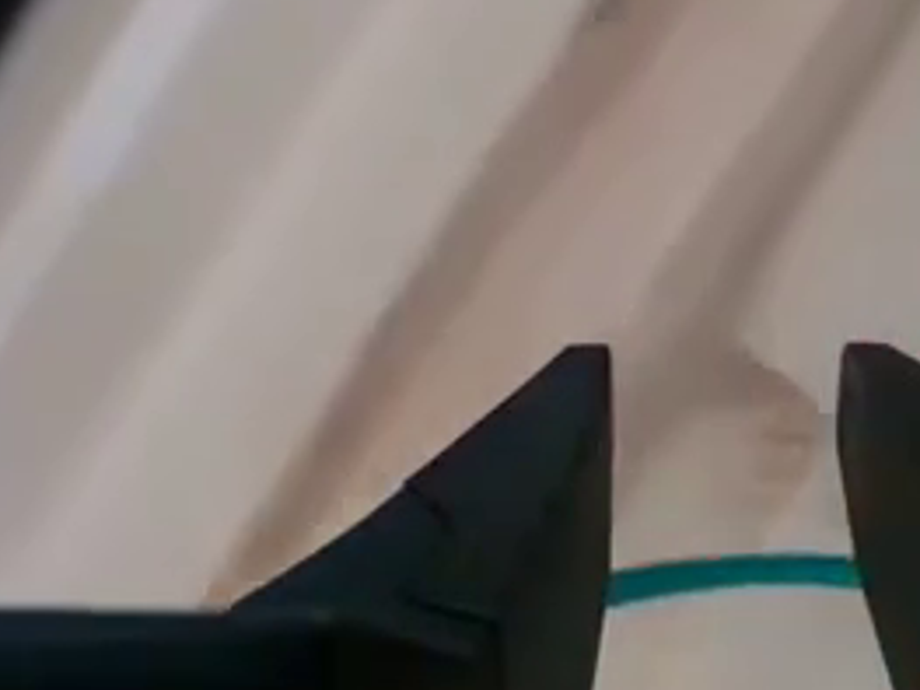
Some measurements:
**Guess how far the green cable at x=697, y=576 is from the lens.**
7.8 inches

